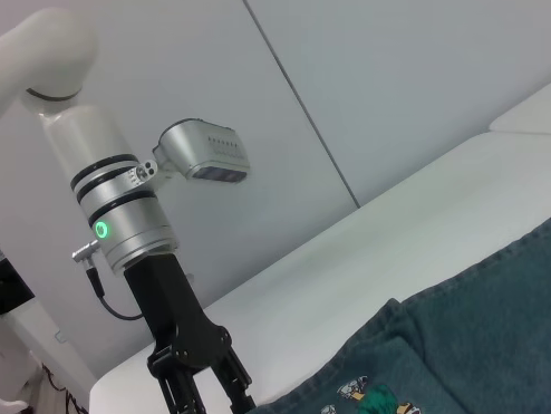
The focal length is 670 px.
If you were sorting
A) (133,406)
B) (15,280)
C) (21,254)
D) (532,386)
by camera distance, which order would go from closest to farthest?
(532,386), (133,406), (21,254), (15,280)

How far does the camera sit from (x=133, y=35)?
0.798 m

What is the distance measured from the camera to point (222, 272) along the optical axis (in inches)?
34.65

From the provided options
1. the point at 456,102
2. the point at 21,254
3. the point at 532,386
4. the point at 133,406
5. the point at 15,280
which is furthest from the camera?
the point at 15,280

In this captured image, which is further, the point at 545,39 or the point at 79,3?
the point at 545,39

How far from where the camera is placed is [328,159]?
88.2 cm

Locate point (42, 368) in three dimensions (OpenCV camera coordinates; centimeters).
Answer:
(-106.5, 74.2, 320.9)

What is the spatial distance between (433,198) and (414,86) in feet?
0.593

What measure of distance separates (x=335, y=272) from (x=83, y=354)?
0.334 m

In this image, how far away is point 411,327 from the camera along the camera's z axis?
527 millimetres

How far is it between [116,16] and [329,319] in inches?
16.82

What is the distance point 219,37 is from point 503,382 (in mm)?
543

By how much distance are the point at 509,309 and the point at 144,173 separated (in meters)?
0.303

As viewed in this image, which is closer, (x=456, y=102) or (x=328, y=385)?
(x=328, y=385)

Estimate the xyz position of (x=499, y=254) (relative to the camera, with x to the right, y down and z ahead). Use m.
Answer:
(0.193, 0.041, 0.577)

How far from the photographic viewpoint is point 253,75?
2.753 ft

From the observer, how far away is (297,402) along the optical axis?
0.549 m

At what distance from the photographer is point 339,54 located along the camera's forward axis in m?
0.856

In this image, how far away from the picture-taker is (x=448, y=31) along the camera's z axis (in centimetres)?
87.9

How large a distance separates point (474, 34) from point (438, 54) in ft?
0.185

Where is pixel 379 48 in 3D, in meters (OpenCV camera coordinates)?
(0.135, -0.205, 0.865)

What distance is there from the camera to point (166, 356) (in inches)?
19.55

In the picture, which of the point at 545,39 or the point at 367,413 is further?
the point at 545,39
